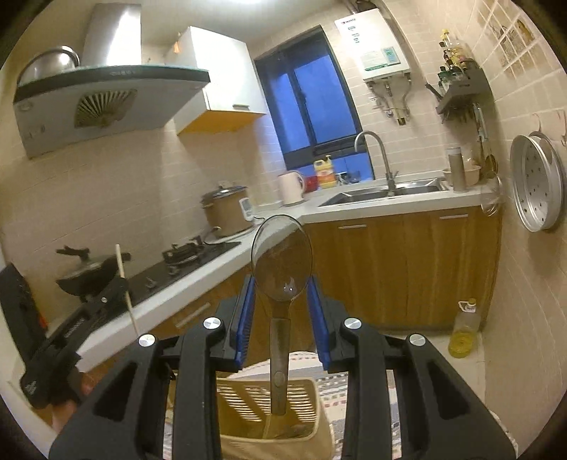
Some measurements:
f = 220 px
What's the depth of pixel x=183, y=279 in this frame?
65.9 cm
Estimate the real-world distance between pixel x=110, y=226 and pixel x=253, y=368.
98.2 cm
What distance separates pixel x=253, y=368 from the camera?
37.1 cm
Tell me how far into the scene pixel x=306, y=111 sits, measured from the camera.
156.9 cm
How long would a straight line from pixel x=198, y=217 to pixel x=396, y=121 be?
143.6 cm
